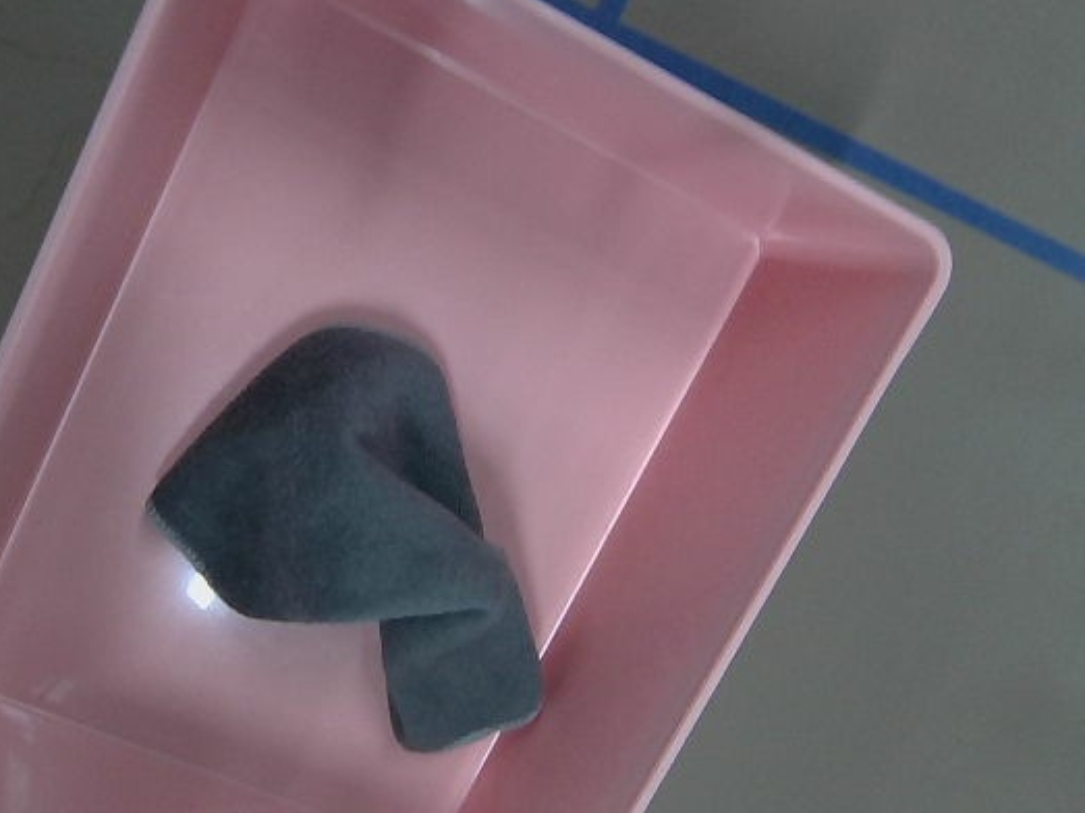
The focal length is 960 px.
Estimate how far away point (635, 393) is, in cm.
40.1
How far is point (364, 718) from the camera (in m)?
0.42
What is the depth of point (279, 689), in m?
0.41
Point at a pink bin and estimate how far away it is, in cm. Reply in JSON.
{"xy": [353, 131], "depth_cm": 36.5}
